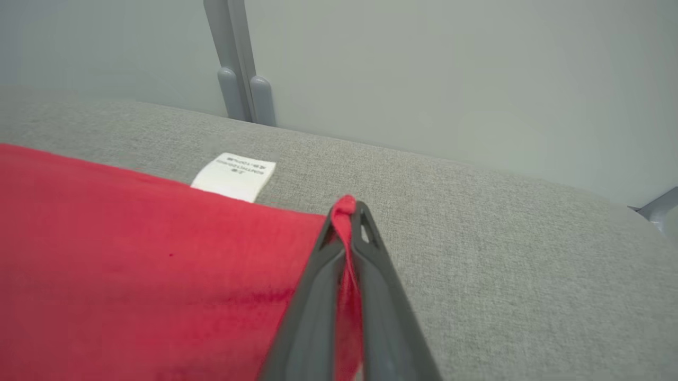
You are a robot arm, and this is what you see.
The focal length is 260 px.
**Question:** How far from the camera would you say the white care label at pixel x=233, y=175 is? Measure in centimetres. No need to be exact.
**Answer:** 19 cm

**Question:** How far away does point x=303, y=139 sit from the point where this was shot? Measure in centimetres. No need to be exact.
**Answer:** 23 cm

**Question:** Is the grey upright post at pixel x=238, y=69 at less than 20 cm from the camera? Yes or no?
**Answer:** no

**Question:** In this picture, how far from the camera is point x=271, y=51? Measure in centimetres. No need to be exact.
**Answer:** 46 cm

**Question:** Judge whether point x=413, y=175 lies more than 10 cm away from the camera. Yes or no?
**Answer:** yes

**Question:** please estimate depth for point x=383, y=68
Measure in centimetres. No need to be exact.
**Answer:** 45 cm

